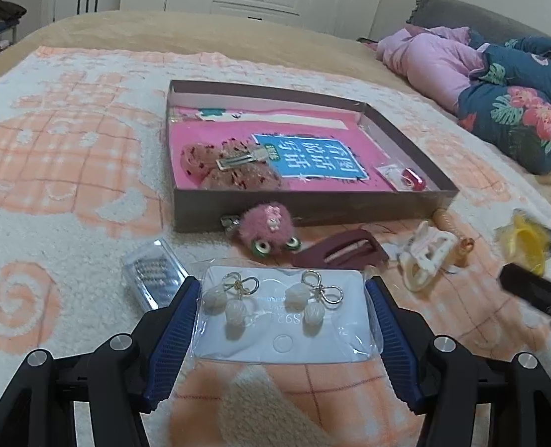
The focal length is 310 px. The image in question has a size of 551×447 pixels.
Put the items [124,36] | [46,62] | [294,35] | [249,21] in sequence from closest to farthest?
[46,62], [124,36], [294,35], [249,21]

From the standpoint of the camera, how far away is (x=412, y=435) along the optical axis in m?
0.13

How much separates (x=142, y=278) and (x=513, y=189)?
0.61m

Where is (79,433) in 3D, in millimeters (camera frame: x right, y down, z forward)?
(-94, 103, 99)

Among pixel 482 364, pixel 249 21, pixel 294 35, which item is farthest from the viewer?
pixel 249 21

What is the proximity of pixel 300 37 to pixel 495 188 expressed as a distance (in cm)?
113.4

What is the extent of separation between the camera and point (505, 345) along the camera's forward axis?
187 mm

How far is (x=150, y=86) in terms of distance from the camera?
1.299 feet

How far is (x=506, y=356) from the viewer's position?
0.587 ft

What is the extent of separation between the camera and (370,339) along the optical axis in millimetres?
99

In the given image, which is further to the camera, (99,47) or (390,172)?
(99,47)

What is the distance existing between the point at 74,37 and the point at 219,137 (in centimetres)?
71.7

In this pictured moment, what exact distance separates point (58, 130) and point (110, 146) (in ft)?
0.26

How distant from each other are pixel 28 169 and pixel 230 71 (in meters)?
0.41

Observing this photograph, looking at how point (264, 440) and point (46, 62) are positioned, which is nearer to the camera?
point (264, 440)

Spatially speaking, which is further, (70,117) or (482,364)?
(70,117)

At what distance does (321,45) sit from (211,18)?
0.56 m

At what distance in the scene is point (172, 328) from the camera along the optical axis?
0.265 ft

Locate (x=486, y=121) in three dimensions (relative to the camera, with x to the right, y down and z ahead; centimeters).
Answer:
(56.7, -26.8, 65.0)

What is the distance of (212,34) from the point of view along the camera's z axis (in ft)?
2.74

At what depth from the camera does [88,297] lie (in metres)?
0.15

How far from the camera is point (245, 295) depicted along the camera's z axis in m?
0.10

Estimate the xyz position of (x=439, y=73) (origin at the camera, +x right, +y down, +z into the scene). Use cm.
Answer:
(52.8, -47.7, 79.9)
